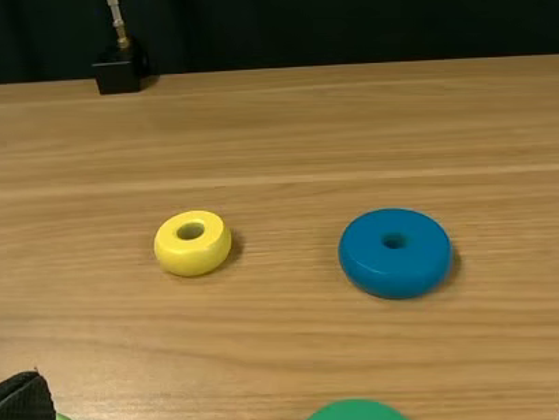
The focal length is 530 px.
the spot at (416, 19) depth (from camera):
0.657 meters.
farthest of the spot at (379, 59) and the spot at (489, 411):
The spot at (379, 59).
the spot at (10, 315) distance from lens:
0.326 meters.
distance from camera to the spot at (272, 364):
0.277 meters.
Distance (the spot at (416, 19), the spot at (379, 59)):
0.068 meters.
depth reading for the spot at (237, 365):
0.279 meters.
